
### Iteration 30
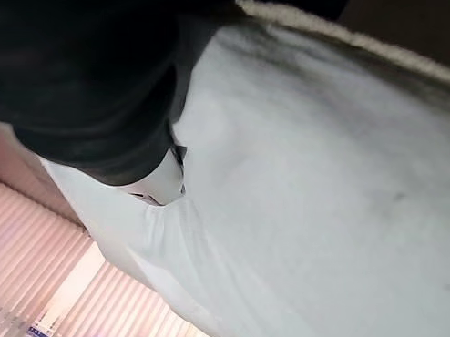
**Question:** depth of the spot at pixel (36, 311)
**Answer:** 4.9 ft

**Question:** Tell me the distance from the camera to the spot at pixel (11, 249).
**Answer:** 5.2 ft

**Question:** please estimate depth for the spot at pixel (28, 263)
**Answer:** 5.2 ft


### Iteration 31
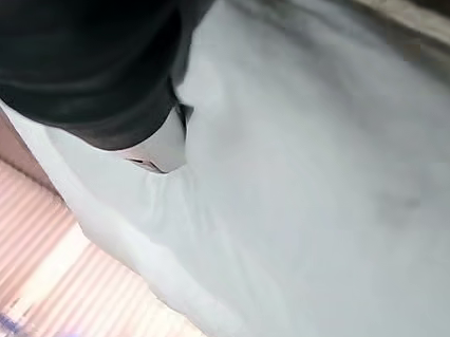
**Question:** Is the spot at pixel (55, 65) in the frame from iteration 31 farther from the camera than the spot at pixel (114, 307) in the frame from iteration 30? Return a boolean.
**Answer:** false

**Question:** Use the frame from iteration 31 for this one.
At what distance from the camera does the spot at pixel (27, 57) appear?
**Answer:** 0.3 ft

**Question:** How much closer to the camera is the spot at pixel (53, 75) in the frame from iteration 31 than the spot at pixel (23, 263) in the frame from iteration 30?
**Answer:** 4.9 ft

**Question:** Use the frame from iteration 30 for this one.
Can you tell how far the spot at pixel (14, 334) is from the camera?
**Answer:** 4.6 ft

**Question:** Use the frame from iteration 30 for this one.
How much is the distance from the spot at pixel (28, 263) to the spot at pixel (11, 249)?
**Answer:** 0.4 ft

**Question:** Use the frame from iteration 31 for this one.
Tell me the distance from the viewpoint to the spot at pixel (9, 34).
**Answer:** 0.3 ft

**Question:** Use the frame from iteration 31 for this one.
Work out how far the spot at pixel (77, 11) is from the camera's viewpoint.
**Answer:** 0.3 ft

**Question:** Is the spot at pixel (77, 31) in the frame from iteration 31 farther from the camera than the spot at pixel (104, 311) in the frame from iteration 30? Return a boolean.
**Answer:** false

